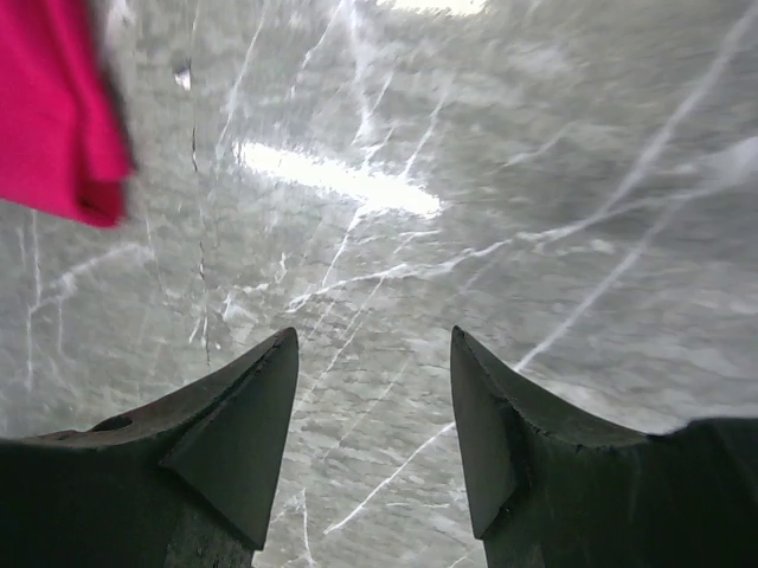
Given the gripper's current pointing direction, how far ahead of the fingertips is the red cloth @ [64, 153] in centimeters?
13
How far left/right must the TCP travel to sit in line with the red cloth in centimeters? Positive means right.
-17
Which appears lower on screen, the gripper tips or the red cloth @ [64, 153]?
the gripper tips
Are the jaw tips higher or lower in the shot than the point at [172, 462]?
higher
